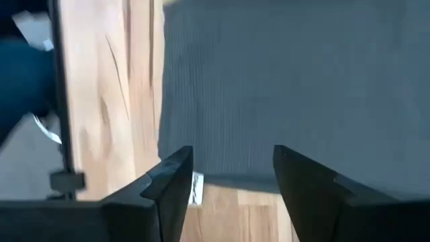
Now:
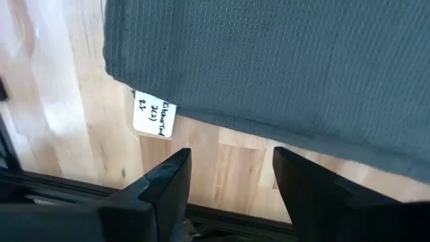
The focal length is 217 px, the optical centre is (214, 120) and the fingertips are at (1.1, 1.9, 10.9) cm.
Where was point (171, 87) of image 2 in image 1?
[199, 160]
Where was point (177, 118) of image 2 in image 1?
[205, 186]
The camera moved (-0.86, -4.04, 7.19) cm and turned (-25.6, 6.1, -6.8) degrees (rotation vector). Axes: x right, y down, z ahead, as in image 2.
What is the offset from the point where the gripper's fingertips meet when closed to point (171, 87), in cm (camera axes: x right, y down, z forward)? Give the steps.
Match in image 1: (199, 160)
Lens distortion: small
Without the rotation = (199, 160) rotated by (25.6, -6.1, 6.8) degrees = (176, 58)
Disparity in y = 58 - 87 = -29 px
Pixels from centre = 58 - 120 = -62 px
Depth = (focal length * move down - pixels from centre * move ahead) / disparity = (217 * (-4.04) - (-62) * 7.19) / (-29) = (-876.68 - (-445.78)) / (-29) = -430.9 / (-29) = 14.9 cm
Right of the camera = (x - centre x) * depth / focal length = (171 - 214) * 14.9 / 217 = -3.0 cm
Down from the camera = (y - centre y) * depth / focal length = (87 - 120) * 14.9 / 217 = -2.3 cm
Offset = (right, down, depth) - fingertips = (-3.0, -2.3, 14.9) - (1.1, 1.9, 10.9) = (-4.1, -4.2, 4.0) cm
Between the fingers? no
